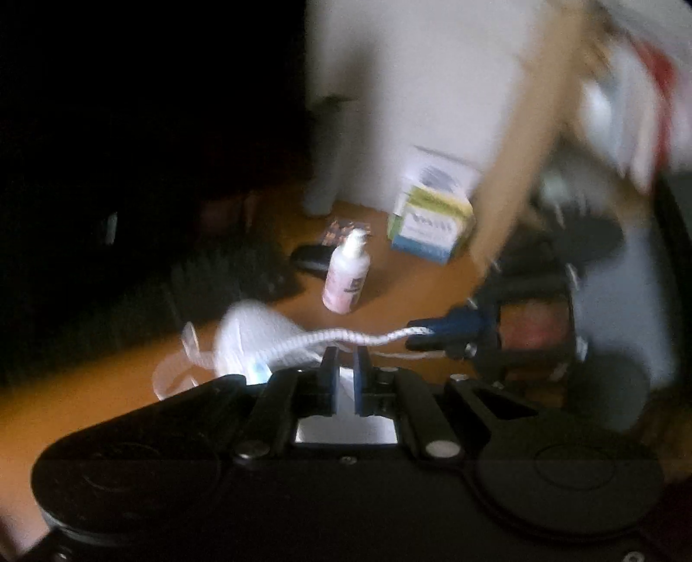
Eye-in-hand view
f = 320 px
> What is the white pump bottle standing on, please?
The orange-brown desk
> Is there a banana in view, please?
No, there isn't
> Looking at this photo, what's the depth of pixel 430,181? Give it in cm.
Depth: 55.4 cm.
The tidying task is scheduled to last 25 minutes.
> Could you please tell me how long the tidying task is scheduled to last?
The tidying task is scheduled to last 25 minutes.
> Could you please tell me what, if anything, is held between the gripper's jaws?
Nothing that can be seen
